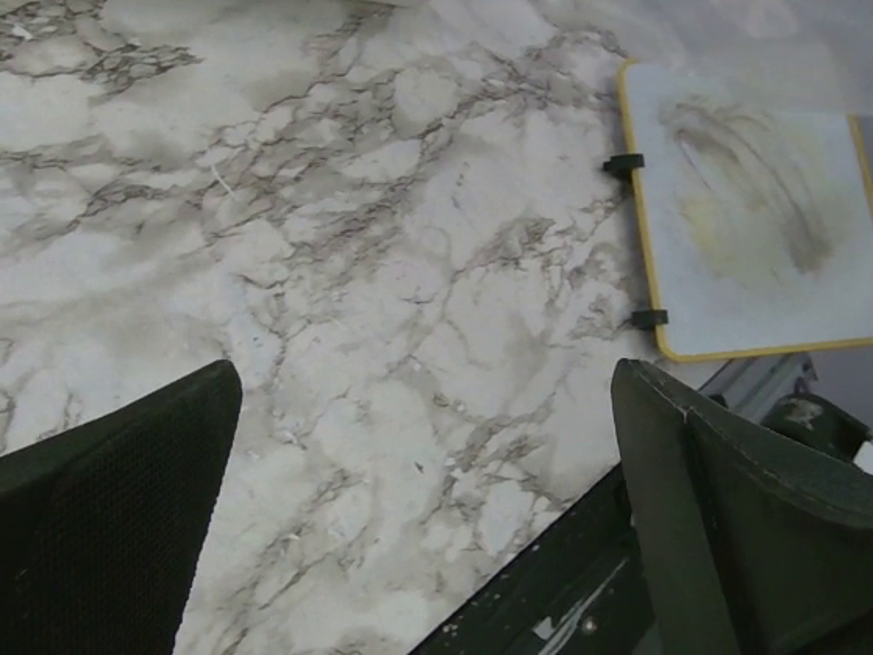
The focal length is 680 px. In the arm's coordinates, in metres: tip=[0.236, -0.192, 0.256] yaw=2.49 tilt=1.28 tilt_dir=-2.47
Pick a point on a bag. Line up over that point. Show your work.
Bag: at (844, 7)
Going straight down, the gripper lands at: (118, 448)
Error right in the image ≈ 0.220 m
Error up in the image ≈ 0.197 m
Image right, in the arm's axes = (cos(yaw), sin(yaw)) = (cos(2.49), sin(2.49)) = (-0.795, 0.606)
Image up, in the arm's axes = (-sin(yaw), cos(yaw)) = (-0.606, -0.795)
Move = error right × image right + error up × image up = 0.220 × (-0.795, 0.606) + 0.197 × (-0.606, -0.795) = (-0.294, -0.023) m
New position = tip + move = (0.236, -0.192) + (-0.294, -0.023) = (-0.058, -0.215) m
Distance to move = √((-0.294)² + (-0.023)²) = 0.295 m
Lined up before the move (within 0.02 m)? 0.295 ≥ 0.02, so no
